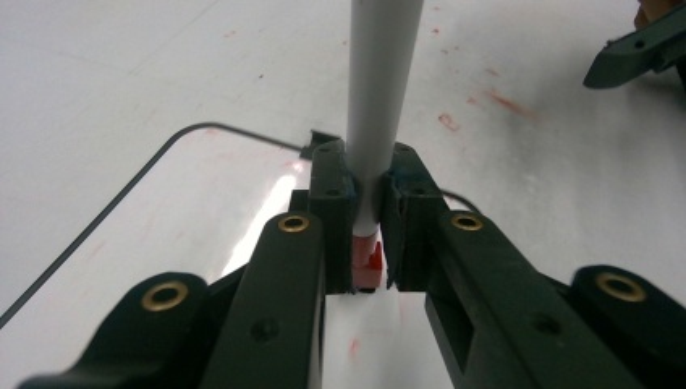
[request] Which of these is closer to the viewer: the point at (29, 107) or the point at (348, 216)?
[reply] I'd say the point at (348, 216).
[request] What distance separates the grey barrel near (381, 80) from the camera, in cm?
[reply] 8.0 centimeters from the camera.
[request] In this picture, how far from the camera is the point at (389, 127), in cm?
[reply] Around 9.1 centimeters.
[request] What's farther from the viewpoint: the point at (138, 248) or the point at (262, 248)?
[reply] The point at (138, 248) lies farther out.
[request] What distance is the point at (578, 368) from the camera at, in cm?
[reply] Roughly 4.6 centimeters from the viewpoint.
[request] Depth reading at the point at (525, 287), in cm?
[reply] The camera is 6.1 centimeters from the point at (525, 287).
